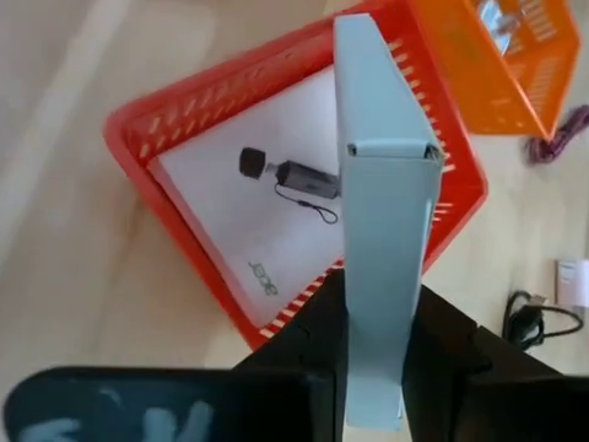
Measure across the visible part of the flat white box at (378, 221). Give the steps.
True size ≈ 1.5 cm
Edge pixels: (342, 223), (429, 220)
Size in the image = √((429 - 342)² + (223 - 220)²) = 87 px
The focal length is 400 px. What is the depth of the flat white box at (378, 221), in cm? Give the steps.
Distance = focal length × true size / size in the image = 400 × 1.5 / 87 = 6.9 cm
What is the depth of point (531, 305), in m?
0.339
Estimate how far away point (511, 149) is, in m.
0.340
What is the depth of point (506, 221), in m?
0.328
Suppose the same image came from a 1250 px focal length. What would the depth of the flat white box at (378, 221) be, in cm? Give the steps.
Distance = focal length × true size / size in the image = 1250 × 1.5 / 87 = 21.6 cm
